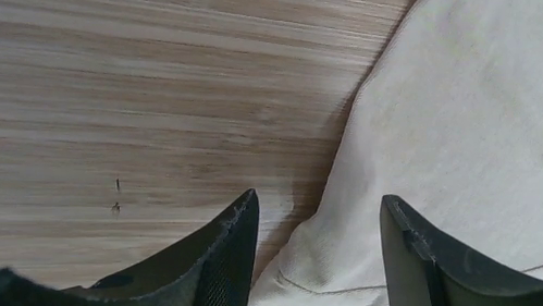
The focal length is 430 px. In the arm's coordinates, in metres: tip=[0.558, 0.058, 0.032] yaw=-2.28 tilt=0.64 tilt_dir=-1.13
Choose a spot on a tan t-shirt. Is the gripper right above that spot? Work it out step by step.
Tan t-shirt: pixel (516, 110)
Going straight down, the gripper lands at: (312, 184)
Error right in the picture ≈ 0.088 m
Error up in the picture ≈ 0.023 m
Picture right, in the arm's axes = (cos(yaw), sin(yaw)) = (cos(-2.28), sin(-2.28)) = (-0.651, -0.759)
Picture up, in the arm's axes = (-sin(yaw), cos(yaw)) = (0.759, -0.651)
Move = error right × picture right + error up × picture up = 0.088 × (-0.651, -0.759) + 0.023 × (0.759, -0.651) = (-0.040, -0.082) m
Goal = tip + move = (0.558, 0.058) + (-0.040, -0.082) = (0.518, -0.024) m
Length of the move = √((-0.040)² + (-0.082)²) = 0.091 m
Lined up (within 0.02 m)? 0.091 ≥ 0.02, so no
